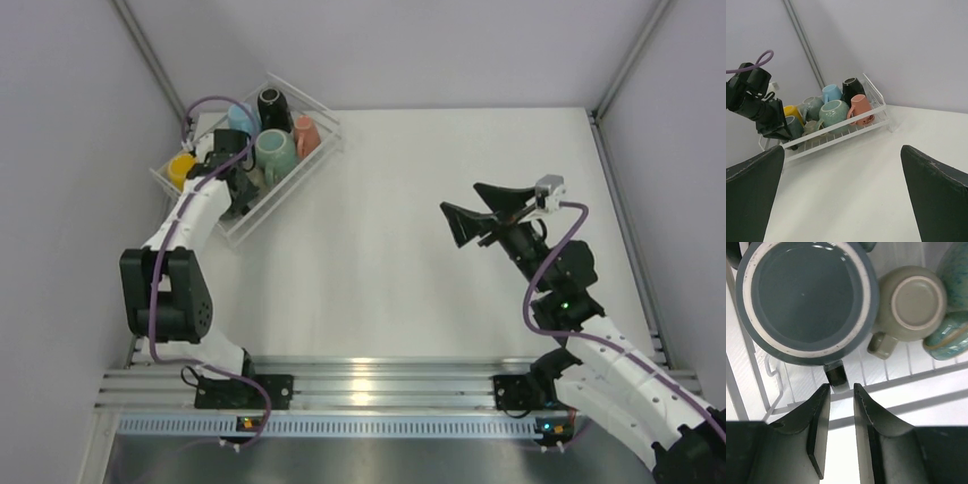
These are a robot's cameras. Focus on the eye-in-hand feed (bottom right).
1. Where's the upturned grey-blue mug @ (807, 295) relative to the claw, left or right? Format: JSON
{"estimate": "left"}
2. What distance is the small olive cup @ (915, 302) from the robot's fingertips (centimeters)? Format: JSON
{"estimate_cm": 8.5}
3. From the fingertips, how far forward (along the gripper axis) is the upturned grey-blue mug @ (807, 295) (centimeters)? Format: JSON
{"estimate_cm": 2.0}
